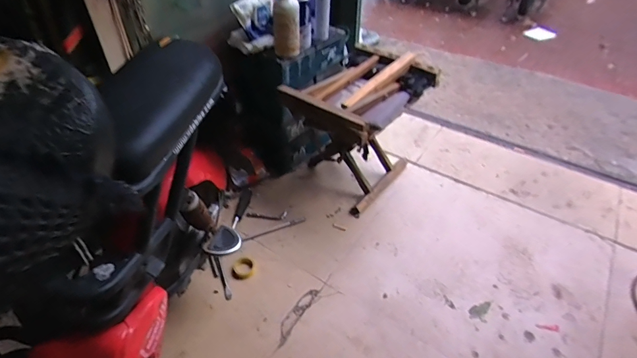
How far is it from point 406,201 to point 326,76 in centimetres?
47.5

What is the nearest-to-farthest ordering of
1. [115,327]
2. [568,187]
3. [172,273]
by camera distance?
1. [115,327]
2. [172,273]
3. [568,187]

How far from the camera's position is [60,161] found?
28.3 centimetres

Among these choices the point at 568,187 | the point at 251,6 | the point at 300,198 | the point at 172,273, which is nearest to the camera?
the point at 172,273

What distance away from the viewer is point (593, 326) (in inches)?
37.11

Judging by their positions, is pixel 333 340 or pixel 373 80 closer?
pixel 333 340

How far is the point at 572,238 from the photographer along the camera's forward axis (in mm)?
1157

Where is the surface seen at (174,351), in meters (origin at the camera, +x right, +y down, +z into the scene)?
(-0.322, 0.385, 0.811)

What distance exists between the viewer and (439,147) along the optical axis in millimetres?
1430

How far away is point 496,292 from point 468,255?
118 millimetres

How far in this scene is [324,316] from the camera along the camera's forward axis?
89.8cm

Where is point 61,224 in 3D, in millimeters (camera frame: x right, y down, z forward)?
(-209, 37, 293)

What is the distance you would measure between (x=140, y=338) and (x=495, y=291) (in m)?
0.841

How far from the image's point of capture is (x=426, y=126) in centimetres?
154.5

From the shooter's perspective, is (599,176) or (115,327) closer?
(115,327)

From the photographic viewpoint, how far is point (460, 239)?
3.615 ft

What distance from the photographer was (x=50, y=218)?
0.935ft

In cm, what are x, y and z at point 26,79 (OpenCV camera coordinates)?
(-25.3, -8.6, 31.0)

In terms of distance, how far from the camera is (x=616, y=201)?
1.292 m

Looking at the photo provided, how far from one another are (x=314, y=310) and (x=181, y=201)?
465 millimetres

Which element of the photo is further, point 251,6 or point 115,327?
point 251,6

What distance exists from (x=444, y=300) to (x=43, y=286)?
2.777 ft

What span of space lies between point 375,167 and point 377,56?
359 mm
